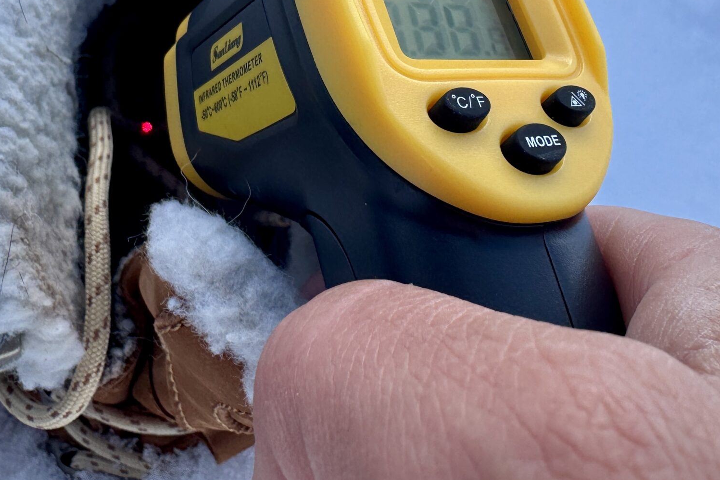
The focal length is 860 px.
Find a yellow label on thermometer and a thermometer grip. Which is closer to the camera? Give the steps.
Yellow label on thermometer: pixel (245, 95), depth ≈ 14.6 cm
Thermometer grip: pixel (479, 264), depth ≈ 12.3 cm
Comparison: 12.3 < 14.6
Closer: thermometer grip
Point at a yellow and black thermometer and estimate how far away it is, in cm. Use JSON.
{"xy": [409, 89], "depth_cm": 12.8}
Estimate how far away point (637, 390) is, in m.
0.088
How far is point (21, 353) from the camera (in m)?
0.142
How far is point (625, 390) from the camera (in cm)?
8.8
